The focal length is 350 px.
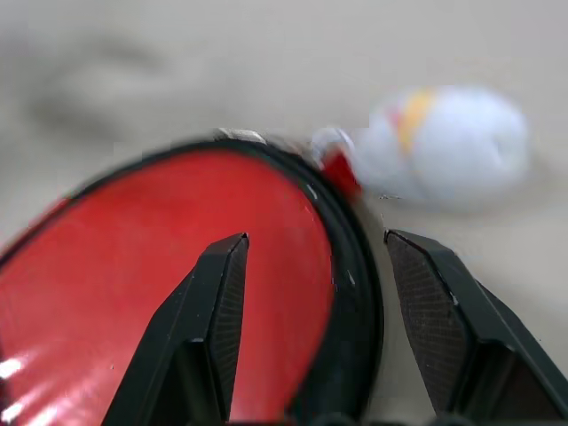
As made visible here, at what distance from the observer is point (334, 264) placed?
152mm

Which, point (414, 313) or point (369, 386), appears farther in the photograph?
point (369, 386)

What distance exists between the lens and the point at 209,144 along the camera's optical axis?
0.665 feet

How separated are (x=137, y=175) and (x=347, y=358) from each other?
150 millimetres

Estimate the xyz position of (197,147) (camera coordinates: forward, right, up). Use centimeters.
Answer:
(20.3, -4.7, 3.7)

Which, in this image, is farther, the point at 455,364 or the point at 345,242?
the point at 345,242

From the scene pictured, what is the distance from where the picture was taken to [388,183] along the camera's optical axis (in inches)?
6.19

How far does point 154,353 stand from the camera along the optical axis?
60mm

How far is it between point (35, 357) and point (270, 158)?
0.498 ft

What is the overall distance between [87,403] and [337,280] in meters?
0.123

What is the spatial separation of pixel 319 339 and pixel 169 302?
0.272 ft

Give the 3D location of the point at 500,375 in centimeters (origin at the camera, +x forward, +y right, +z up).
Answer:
(6.1, 3.9, -2.9)

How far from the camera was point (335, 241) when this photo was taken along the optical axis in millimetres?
157

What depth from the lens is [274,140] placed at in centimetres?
22.1

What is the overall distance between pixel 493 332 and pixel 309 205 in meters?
0.112

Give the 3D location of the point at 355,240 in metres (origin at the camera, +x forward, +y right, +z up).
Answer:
(0.157, 0.034, -0.012)

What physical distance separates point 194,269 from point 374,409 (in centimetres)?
10.4

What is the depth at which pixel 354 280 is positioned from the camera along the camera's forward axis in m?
0.148

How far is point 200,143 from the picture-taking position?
206mm

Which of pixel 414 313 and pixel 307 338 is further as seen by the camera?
pixel 307 338

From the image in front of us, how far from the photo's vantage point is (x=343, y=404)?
0.126 meters
